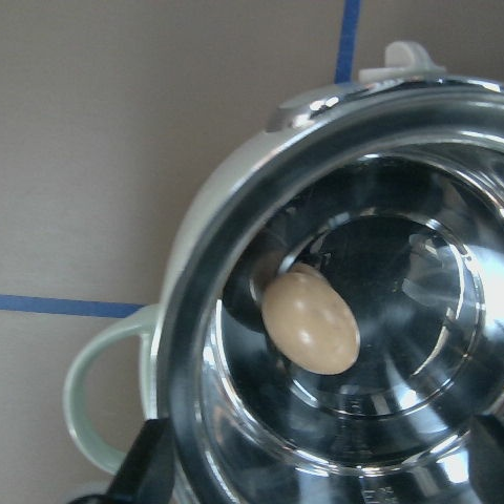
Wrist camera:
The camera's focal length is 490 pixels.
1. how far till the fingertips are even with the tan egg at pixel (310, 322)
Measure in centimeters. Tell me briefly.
8.4 cm or so.
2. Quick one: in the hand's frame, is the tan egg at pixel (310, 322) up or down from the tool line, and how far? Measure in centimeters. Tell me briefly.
A correction of 1.4 cm up.
